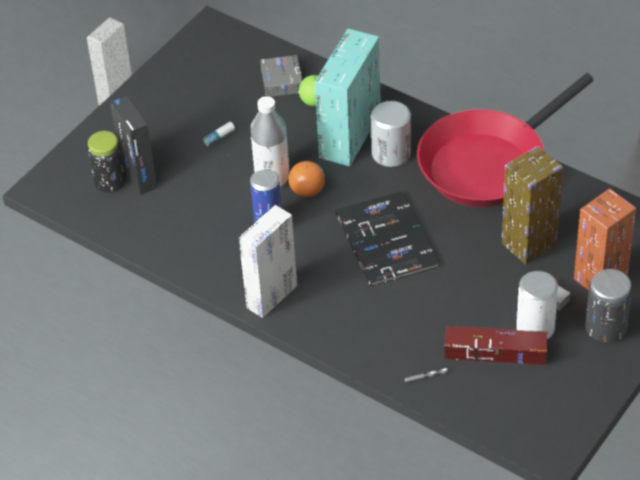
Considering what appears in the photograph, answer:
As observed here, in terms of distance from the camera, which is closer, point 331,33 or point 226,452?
point 226,452

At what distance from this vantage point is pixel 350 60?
11.340 feet

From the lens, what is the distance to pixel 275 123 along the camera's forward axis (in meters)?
3.40

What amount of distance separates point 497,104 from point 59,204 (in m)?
1.73

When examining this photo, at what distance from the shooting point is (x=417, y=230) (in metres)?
3.42

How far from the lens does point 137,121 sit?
3.41 meters

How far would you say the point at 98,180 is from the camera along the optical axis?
11.505 feet

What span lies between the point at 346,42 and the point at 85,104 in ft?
5.39

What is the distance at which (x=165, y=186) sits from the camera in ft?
11.61

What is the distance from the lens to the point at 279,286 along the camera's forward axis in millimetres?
3306

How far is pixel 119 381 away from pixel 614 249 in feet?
5.00

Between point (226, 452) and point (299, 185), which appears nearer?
point (299, 185)

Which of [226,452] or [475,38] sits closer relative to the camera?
[226,452]

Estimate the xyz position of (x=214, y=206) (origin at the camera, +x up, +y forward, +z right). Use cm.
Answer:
(6.3, 349.9, -19.9)

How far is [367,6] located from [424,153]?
5.728ft

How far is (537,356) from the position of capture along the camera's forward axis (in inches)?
125.99

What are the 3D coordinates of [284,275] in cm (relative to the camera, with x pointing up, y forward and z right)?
(-6.3, 330.1, -6.3)

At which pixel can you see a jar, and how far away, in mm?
[608, 305], 3165 mm
